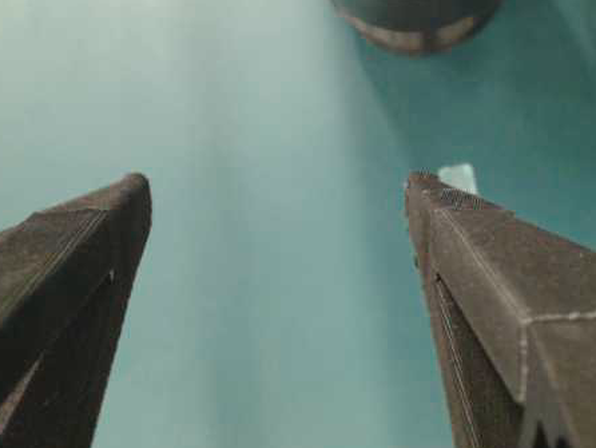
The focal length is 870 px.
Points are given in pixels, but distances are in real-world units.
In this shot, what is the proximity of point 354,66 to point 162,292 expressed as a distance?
0.111 m

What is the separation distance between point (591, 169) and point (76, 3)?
0.210m

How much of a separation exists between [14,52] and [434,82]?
6.65 inches

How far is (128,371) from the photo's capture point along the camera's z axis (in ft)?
1.068

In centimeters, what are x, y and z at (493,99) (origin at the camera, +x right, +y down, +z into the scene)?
(7.2, -4.5, 31.5)

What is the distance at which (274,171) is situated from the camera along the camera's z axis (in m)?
0.326

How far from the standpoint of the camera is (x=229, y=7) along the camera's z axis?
33.8 cm

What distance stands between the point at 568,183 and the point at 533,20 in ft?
0.203

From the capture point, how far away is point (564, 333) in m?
0.079

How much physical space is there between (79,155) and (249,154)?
0.068 meters

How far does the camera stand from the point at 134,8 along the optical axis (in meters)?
0.344

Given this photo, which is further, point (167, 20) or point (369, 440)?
point (167, 20)

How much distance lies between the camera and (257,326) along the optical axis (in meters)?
0.320

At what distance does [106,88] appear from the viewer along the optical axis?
0.342 meters

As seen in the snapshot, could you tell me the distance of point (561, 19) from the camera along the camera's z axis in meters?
0.314

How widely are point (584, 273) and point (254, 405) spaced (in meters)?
0.236

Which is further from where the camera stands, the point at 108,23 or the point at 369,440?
the point at 108,23

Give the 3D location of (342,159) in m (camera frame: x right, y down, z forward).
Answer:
(0.017, -0.024, 0.322)

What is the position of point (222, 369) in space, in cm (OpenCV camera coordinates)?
(-2.8, 5.3, 32.0)

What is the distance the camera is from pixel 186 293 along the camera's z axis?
32.6 cm
